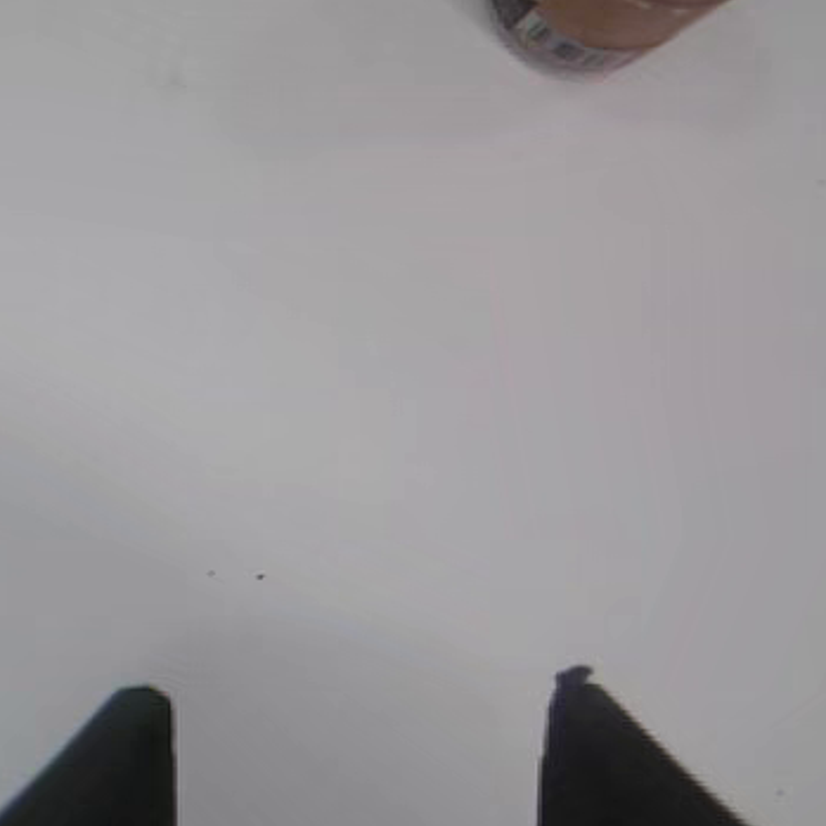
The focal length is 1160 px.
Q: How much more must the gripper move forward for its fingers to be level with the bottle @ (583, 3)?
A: 19.0 centimeters
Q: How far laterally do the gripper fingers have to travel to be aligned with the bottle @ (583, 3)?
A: Right by 5.3 centimeters
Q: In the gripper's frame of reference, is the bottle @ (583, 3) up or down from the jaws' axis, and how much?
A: Up by 7.5 centimeters
